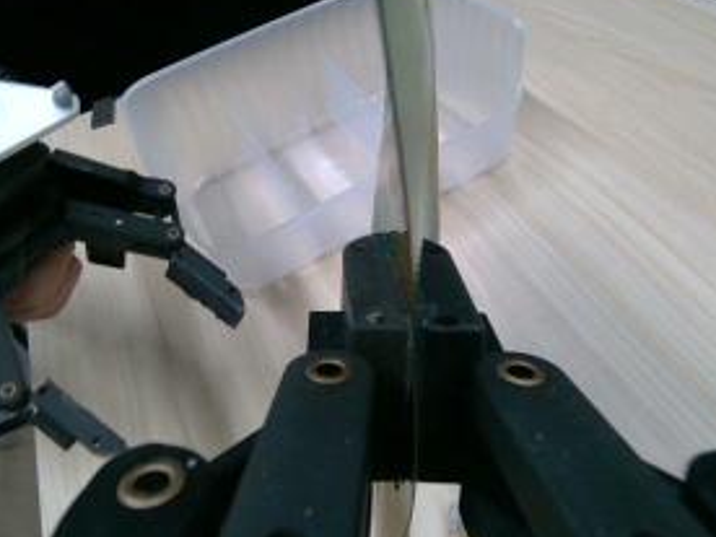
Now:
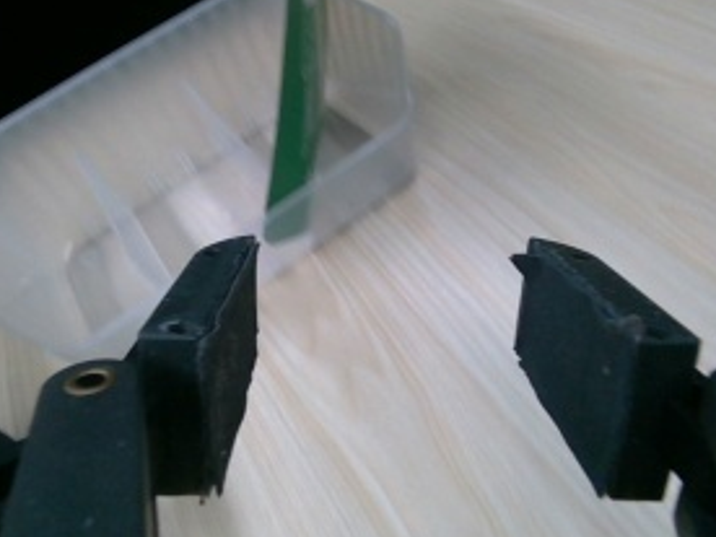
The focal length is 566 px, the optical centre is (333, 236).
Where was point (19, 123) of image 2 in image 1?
[187, 67]
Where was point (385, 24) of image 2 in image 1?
[509, 24]
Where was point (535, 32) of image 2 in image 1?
[613, 51]
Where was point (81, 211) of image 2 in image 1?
[214, 151]
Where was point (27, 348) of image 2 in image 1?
hidden
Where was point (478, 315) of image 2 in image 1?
[563, 265]
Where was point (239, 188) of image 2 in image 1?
[351, 150]
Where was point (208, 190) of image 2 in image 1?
[322, 149]
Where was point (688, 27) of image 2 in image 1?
out of view
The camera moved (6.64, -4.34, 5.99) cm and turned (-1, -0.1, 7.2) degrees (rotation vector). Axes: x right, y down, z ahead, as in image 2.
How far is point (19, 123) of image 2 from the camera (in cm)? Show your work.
In image 1: (187, 67)
Lens distortion: small
With the camera's turn undone = (187, 67) rotated by (1, 0.1, -7.2) degrees = (167, 76)
Shift in x = 167 - 19 = 148 px
Pixels from centre = 167 - 333 = -166 px
Depth = (focal length × move right - pixels from centre × move ahead) / shift = (566 × 6.64 - (-166) × 5.99) / 148 = (3758.24 - (-994.34)) / 148 = 4752.58 / 148 = 32.1 cm
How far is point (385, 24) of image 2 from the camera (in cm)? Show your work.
In image 1: (509, 24)
Lens distortion: small
With the camera's turn undone = (509, 24) rotated by (1, 0.1, -7.2) degrees = (483, -8)
Shift in x = 483 - 385 = 98 px
Pixels from centre = 483 - 333 = 150 px
Depth = (focal length × move right - pixels from centre × move ahead) / shift = (566 × 6.64 - 150 × 5.99) / 98 = (3758.24 - 898.5) / 98 = 2859.74 / 98 = 29.2 cm
